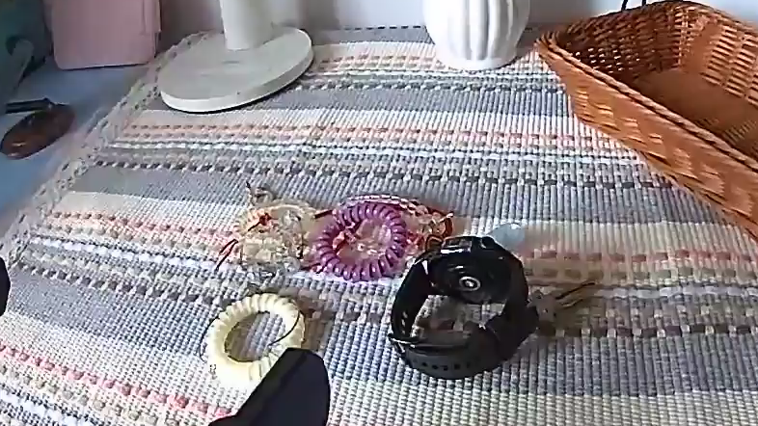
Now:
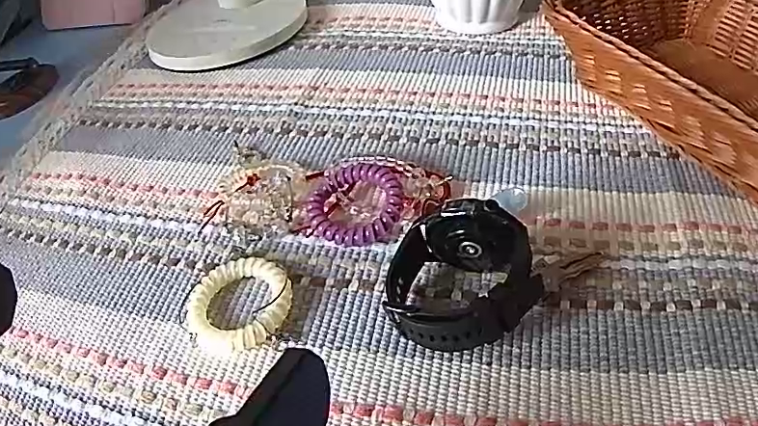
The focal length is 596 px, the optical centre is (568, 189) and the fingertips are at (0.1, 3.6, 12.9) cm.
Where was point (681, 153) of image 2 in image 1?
[673, 183]
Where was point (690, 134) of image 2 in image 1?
[681, 165]
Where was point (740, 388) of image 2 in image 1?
[726, 409]
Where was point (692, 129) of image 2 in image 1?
[683, 160]
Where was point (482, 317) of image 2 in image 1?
[480, 347]
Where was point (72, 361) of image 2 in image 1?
[98, 392]
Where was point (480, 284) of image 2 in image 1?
[480, 315]
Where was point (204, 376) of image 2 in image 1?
[224, 404]
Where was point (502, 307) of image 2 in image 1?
[499, 338]
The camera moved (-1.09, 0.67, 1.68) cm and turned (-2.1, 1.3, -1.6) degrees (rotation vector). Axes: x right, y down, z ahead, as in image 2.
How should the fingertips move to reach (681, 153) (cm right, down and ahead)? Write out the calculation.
Match in image 1: (673, 183)
Lens distortion: small
Without the rotation = (673, 183) rotated by (2.1, -1.3, 1.6) degrees = (660, 164)
Parallax in x = 660 - 681 = -21 px
Pixels from centre = 660 - 568 = 92 px
Depth = (focal length · move right - pixels from centre · move ahead) / parallax = (596 · (-1.09) - 92 · 1.68) / (-21) = (-649.64 - 154.56) / (-21) = -804.2 / (-21) = 38.3 cm
Right of the camera ≈ 7.4 cm
Down from the camera ≈ -2.4 cm
Offset = (right, down, depth) - fingertips = (7.4, -2.4, 38.3) - (0.1, 3.6, 12.9) = (7.3, -6.0, 25.4) cm
If I closed now, would that point be between the fingertips? no
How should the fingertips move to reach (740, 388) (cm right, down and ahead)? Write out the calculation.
Match in image 1: (726, 409)
Lens distortion: significant, but it mostly cancels in the depth
Without the rotation = (726, 409) rotated by (2.1, -1.3, 1.6) degrees = (704, 387)
Parallax in x = 704 - 740 = -36 px
Pixels from centre = 704 - 568 = 136 px
Depth = (focal length · move right - pixels from centre · move ahead) / parallax = (596 · (-1.09) - 136 · 1.68) / (-36) = (-649.64 - 228.48) / (-36) = -878.12 / (-36) = 24.4 cm
Right of the camera ≈ 7.6 cm
Down from the camera ≈ 8.8 cm
Offset = (right, down, depth) - fingertips = (7.6, 8.8, 24.4) - (0.1, 3.6, 12.9) = (7.5, 5.2, 11.5) cm
If I closed now, would that point be between the fingertips? no
